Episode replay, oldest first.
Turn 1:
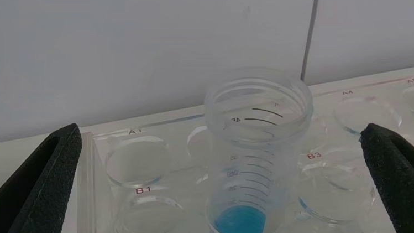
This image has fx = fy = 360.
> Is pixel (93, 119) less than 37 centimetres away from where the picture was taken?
Yep.
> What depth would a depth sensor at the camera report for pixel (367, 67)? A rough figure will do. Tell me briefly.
About 32 centimetres from the camera.
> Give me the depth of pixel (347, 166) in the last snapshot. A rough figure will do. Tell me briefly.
Roughly 22 centimetres from the viewpoint.
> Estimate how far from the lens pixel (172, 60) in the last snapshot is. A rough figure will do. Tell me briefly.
Roughly 27 centimetres.
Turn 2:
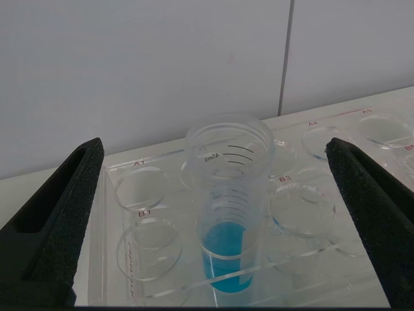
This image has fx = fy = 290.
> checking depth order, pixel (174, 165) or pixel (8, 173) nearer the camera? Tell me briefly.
Pretty sure it's pixel (174, 165).
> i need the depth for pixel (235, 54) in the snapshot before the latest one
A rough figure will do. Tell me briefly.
Roughly 28 centimetres.
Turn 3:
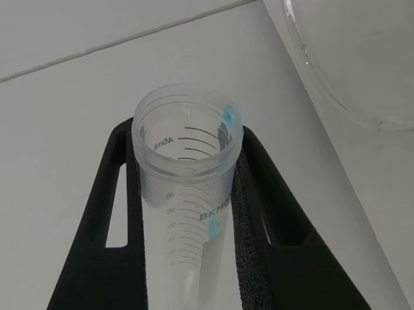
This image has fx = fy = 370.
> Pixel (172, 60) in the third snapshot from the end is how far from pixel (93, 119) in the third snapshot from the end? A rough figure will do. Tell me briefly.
Roughly 8 centimetres.
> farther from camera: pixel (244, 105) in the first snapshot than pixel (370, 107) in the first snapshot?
Yep.
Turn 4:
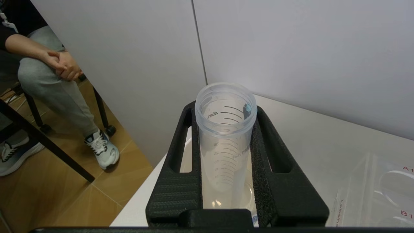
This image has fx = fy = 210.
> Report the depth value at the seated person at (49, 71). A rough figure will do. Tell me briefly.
About 90 centimetres.
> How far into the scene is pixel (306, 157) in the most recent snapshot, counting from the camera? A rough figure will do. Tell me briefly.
About 26 centimetres.
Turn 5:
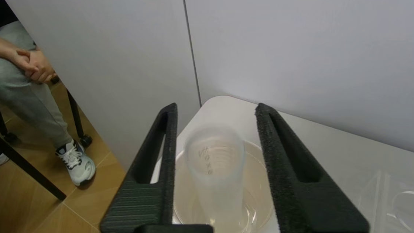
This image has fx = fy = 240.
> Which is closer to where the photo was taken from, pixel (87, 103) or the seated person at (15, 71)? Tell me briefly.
Pixel (87, 103), it seems.
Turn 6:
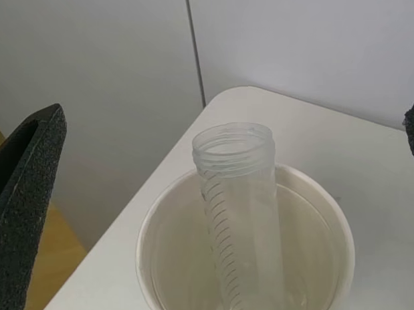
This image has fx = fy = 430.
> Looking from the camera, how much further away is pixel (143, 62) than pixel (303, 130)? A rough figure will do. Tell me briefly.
by 10 centimetres
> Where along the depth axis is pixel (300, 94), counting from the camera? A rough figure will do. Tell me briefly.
Maybe 33 centimetres.
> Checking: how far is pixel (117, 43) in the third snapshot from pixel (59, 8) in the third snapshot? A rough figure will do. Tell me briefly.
Approximately 8 centimetres.
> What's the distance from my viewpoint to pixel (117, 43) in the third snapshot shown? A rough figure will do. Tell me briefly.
Maybe 39 centimetres.
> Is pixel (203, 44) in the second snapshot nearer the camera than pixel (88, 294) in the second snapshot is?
Nope.
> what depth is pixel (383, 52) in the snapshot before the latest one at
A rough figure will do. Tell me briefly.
22 centimetres, roughly.
